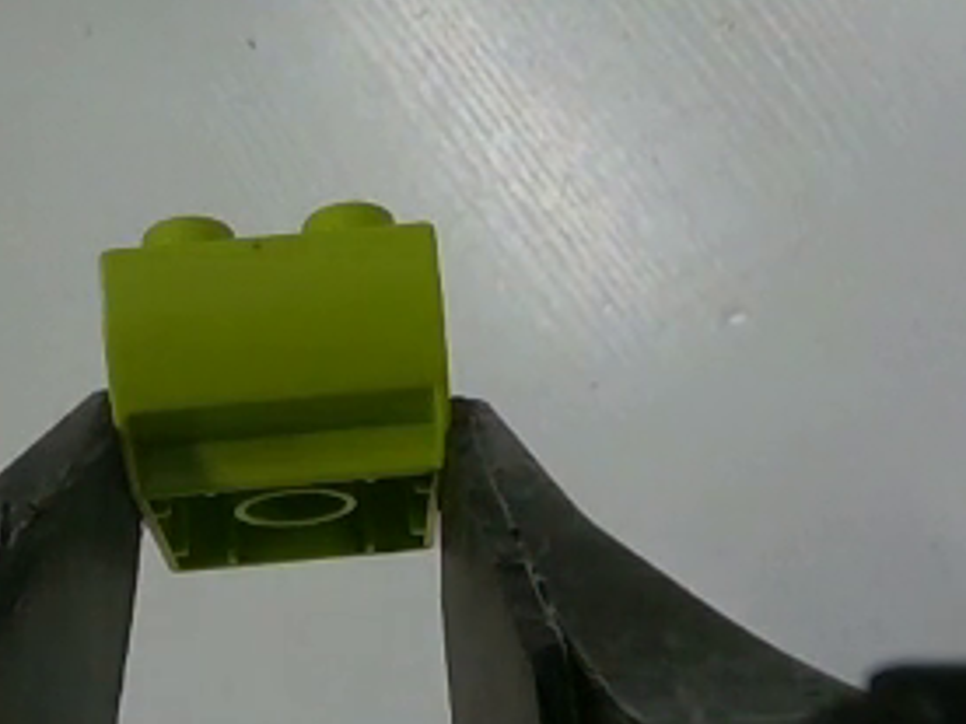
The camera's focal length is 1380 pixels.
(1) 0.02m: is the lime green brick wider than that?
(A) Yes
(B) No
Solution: (A) Yes
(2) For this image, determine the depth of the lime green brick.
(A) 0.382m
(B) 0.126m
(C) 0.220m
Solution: (B) 0.126m
